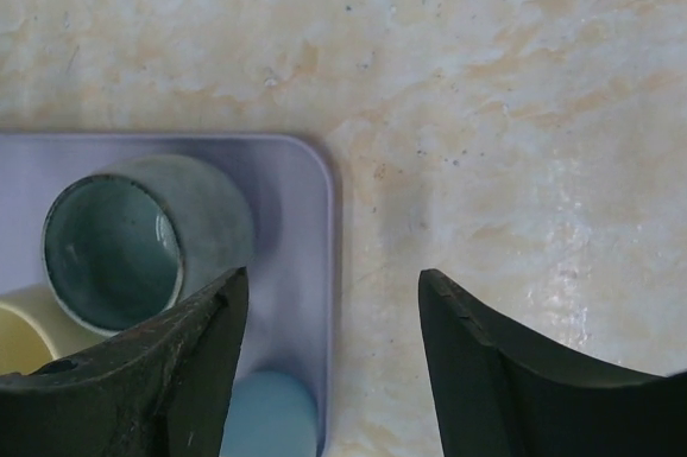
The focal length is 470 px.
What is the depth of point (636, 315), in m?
0.252
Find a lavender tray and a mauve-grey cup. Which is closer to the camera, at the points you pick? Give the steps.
Lavender tray: at (16, 173), depth ≈ 33.3 cm
Mauve-grey cup: at (147, 229), depth ≈ 29.3 cm
Comparison: 29.3 < 33.3
Answer: mauve-grey cup
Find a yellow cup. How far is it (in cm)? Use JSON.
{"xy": [18, 330], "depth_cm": 27.2}
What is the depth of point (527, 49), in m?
0.250
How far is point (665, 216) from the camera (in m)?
0.243
